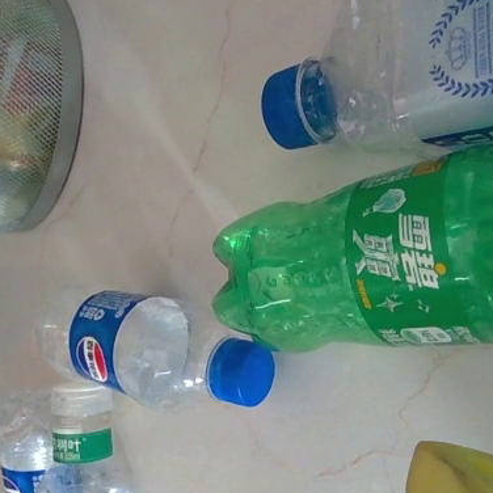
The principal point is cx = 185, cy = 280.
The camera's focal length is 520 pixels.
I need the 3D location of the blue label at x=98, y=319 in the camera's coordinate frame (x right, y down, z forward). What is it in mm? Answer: [-47, 21, 281]
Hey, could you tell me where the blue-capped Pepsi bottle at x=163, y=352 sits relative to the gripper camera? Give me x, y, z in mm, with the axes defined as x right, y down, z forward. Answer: [-11, 35, 254]
